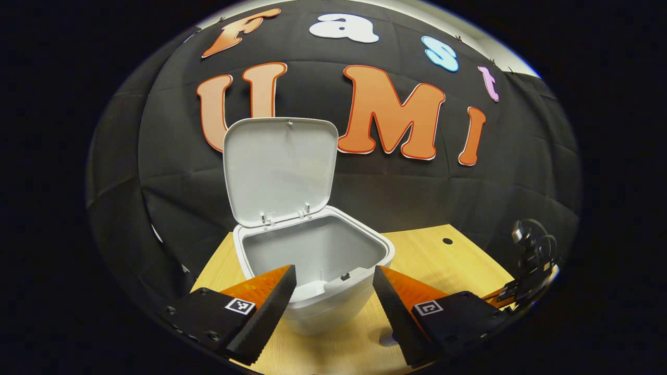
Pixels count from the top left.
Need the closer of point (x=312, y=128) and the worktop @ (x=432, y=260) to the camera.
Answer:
point (x=312, y=128)
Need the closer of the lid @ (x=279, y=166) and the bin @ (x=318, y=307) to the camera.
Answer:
bin
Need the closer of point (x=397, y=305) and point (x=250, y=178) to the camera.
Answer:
point (x=397, y=305)
